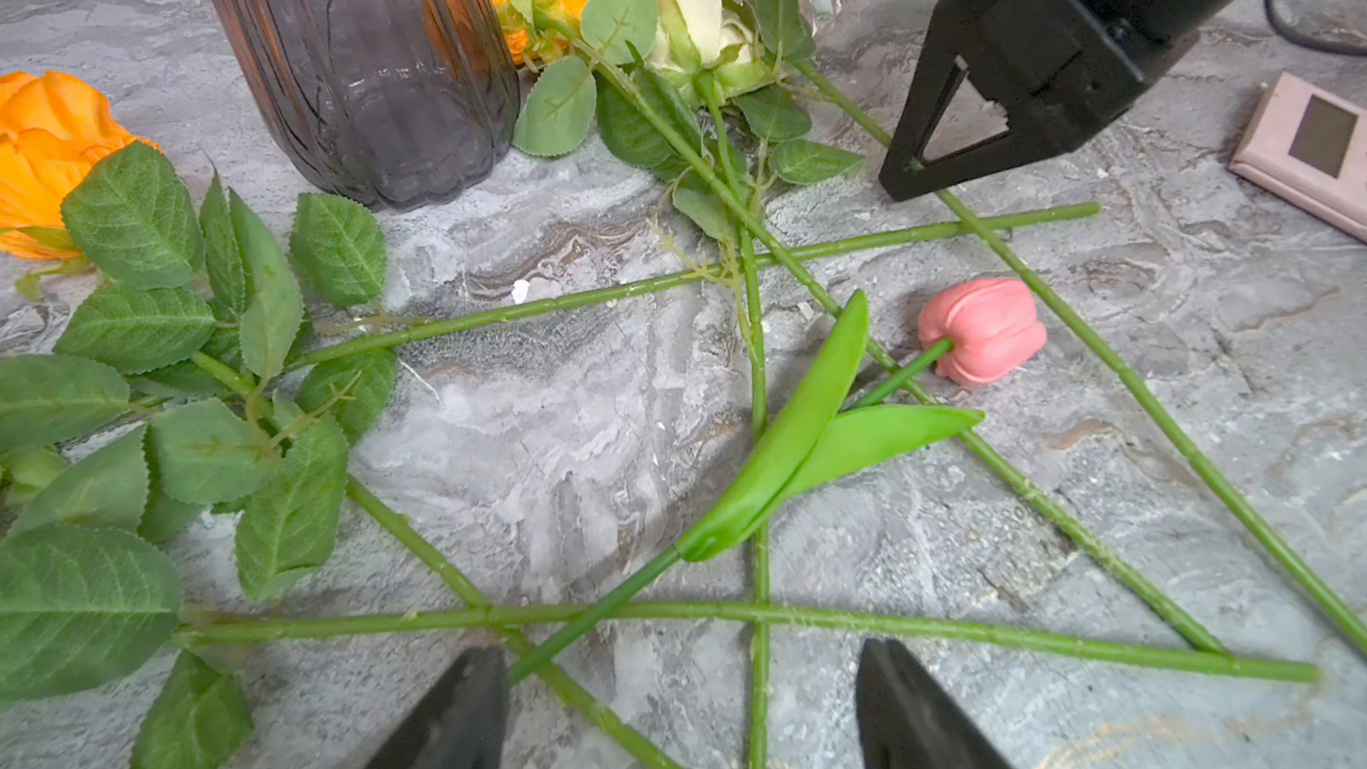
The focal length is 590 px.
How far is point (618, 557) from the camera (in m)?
0.194
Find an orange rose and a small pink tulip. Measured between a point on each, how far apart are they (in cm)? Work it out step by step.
Orange rose: pixel (11, 141), depth ~ 19.6 cm
Small pink tulip: pixel (980, 313), depth ~ 20.8 cm
Offset across the image ~ 33.2 cm
Depth offset = 20.8 - 19.6 = 1.2 cm
Total distance = sqrt(offset across the image**2 + depth offset**2) = sqrt(33.2**2 + 1.2**2) = 33.2 cm
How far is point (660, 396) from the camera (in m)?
0.221
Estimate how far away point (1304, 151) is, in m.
0.287
